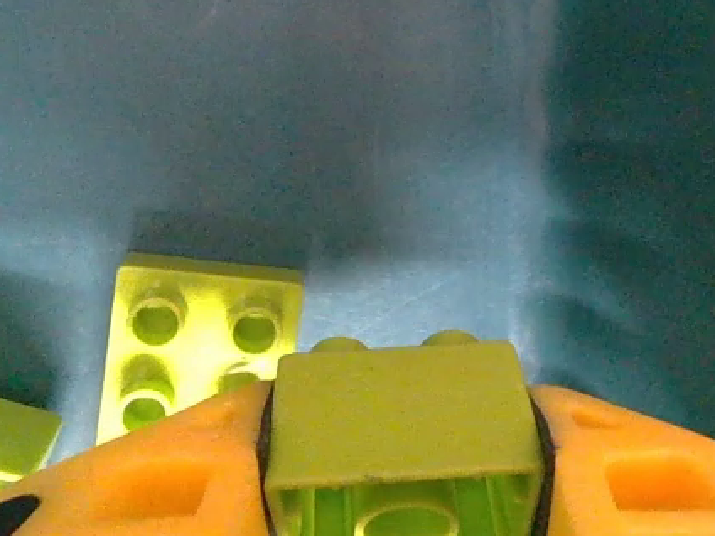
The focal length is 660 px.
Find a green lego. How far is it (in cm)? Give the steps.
Position in the image: (398, 481)
Opposite edges: (268, 457), (540, 457)
Span in the image = 540 - 268 = 272 px
Real span ~ 3.2 cm
Distance from the camera = focal length * real span / span in the image = 660 * 3.2 / 272 = 7.8 cm
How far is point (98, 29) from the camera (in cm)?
11.1
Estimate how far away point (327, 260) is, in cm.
12.5
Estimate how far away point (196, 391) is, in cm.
11.3
